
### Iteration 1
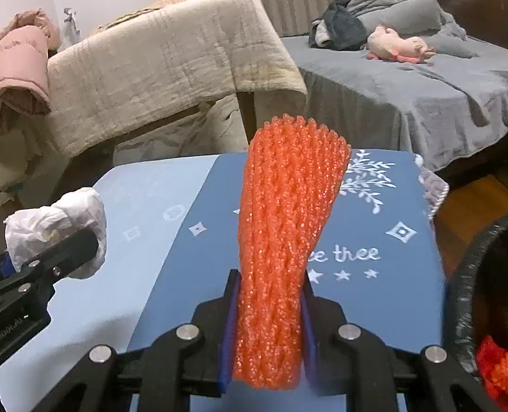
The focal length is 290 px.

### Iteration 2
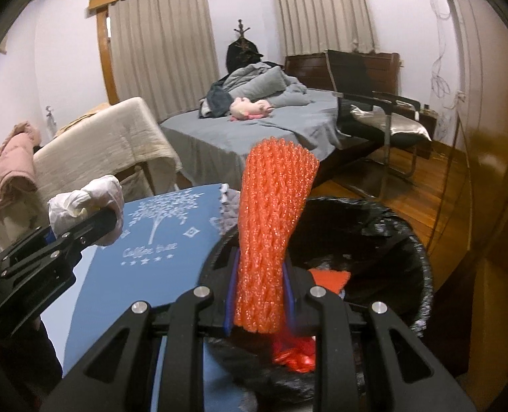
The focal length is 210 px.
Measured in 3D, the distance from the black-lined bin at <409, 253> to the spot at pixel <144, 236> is 19.5 inches.
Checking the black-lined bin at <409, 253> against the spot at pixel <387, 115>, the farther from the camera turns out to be the spot at pixel <387, 115>.
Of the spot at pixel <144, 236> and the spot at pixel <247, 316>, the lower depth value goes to the spot at pixel <247, 316>.
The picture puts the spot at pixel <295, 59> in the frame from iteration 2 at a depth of 94.5 inches.
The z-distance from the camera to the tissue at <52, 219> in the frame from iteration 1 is 5.2 inches.
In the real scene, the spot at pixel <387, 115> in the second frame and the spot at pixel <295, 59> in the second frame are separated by 92.3 inches, point to point.
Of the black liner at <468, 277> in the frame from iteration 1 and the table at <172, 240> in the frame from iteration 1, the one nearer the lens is the black liner.
